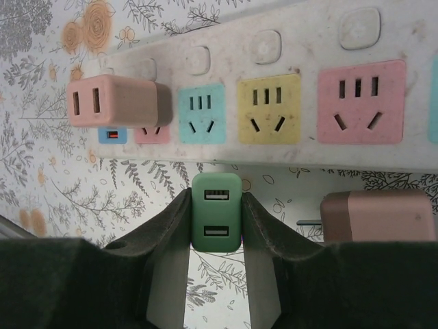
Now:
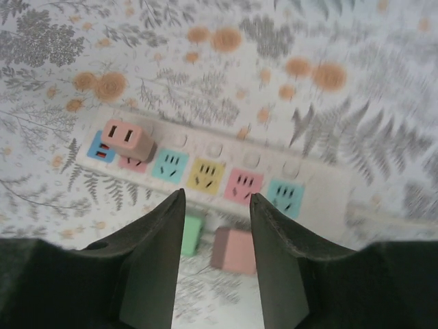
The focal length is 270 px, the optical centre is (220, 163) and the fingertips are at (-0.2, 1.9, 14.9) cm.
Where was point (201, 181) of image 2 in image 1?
[263, 123]
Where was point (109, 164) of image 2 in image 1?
[125, 146]
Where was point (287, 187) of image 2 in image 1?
out of view
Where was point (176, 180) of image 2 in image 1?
[219, 137]
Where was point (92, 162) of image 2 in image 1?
[107, 149]
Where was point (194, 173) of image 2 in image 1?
[245, 111]
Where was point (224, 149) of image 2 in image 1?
[286, 36]
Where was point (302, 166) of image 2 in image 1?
out of view
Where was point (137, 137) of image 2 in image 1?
[108, 98]
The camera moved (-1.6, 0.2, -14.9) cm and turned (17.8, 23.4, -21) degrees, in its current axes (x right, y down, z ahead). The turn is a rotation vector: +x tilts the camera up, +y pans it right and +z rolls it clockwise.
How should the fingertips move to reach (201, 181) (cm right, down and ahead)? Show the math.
In image 1: (263, 123)
Lens distortion: small
Without the rotation = (263, 123) rotated by (-17.8, -23.4, 21) degrees = (148, 205)
Parallax in x = 148 - 201 = -53 px
Pixels from centre = 148 - 220 = -72 px
Depth = (focal length * move right - pixels from centre * move ahead) / parallax = (270 * (-1.6) - (-72) * (-14.9)) / (-53) = (-432 - 1072.8) / (-53) = -1504.8 / (-53) = 28.4 cm
Right of the camera = (x - centre x) * depth / focal length = (201 - 220) * 28.4 / 270 = -2.0 cm
Down from the camera = (y - centre y) * depth / focal length = (181 - 163) * 28.4 / 270 = 1.9 cm
Offset = (right, down, depth) - fingertips = (-2.0, 1.9, 28.4) - (-0.2, 1.9, 14.9) = (-1.8, 0.0, 13.5) cm
If I closed now, would that point be between the fingertips? no
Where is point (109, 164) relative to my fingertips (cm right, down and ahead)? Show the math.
In image 1: (125, 146)
Lens distortion: small
Without the rotation = (125, 146) rotated by (-17.8, -23.4, 21) degrees = (-29, 170)
Parallax in x = -29 - 109 = -138 px
Pixels from centre = -29 - 220 = -249 px
Depth = (focal length * move right - pixels from centre * move ahead) / parallax = (270 * (-1.6) - (-249) * (-14.9)) / (-138) = (-432 - 3710.1) / (-138) = -4142.1 / (-138) = 30.0 cm
Right of the camera = (x - centre x) * depth / focal length = (109 - 220) * 30.0 / 270 = -12.3 cm
Down from the camera = (y - centre y) * depth / focal length = (164 - 163) * 30.0 / 270 = 0.1 cm
Offset = (right, down, depth) - fingertips = (-12.3, 0.1, 30.0) - (-0.2, 1.9, 14.9) = (-12.1, -1.8, 15.1) cm
If I closed now, would that point be between the fingertips? no
